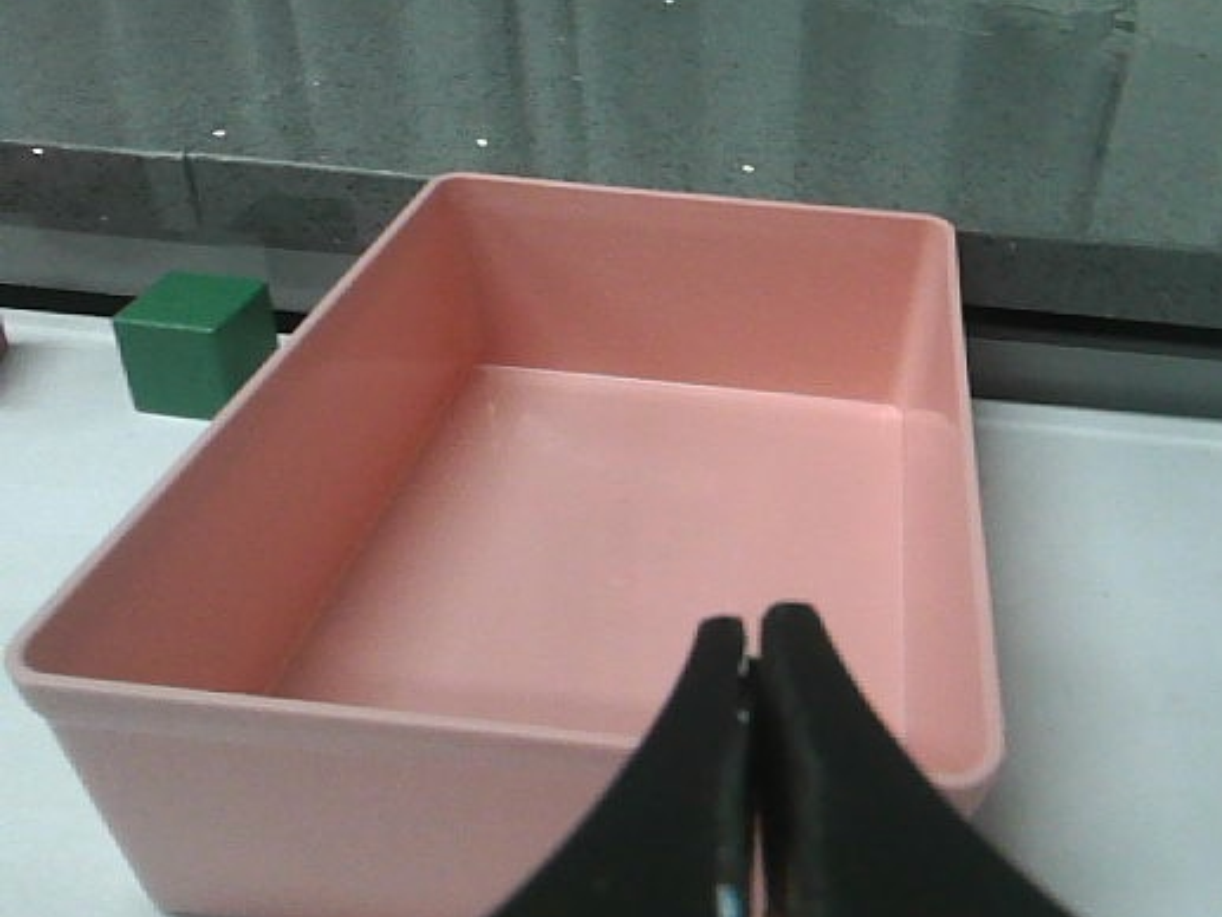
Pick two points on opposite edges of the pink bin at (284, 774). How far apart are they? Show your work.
True size ≈ 25.0 cm
Opposite edges: (53, 598), (979, 505)
Size in pixels = sqrt((979 - 53)^2 + (598 - 505)^2) = 931 px
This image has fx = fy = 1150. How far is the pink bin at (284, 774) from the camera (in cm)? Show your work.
Distance from the camera = focal length * true size / size in pixels = 1150 * 25.0 / 931 = 30.9 cm
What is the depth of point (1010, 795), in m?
0.378
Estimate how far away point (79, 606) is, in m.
0.300
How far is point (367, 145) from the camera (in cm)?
57.3
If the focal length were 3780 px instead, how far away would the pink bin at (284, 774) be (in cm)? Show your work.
Distance from the camera = focal length * true size / size in pixels = 3780 * 25.0 / 931 = 101.5 cm
